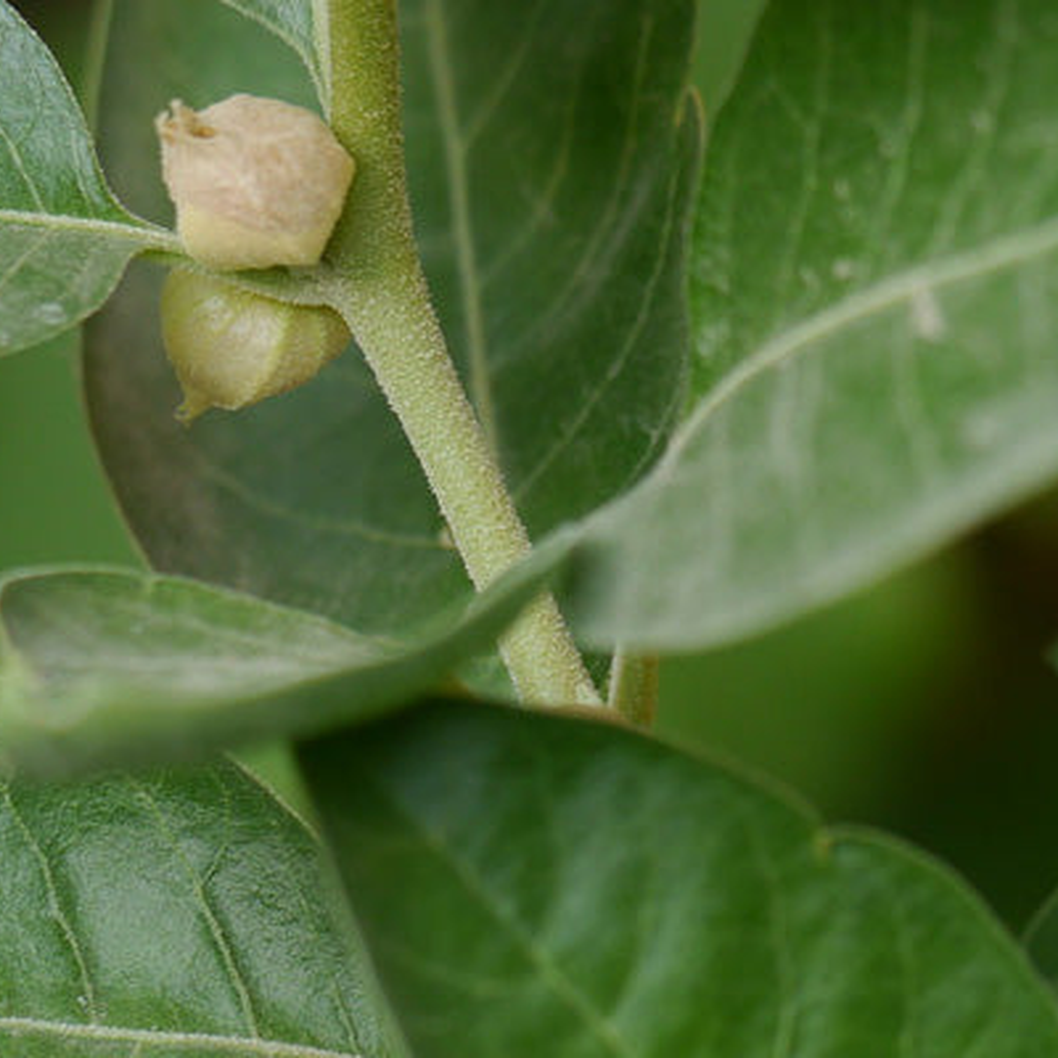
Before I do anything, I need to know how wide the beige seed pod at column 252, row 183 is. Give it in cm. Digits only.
1.2
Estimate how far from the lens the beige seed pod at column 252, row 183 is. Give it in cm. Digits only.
23.8
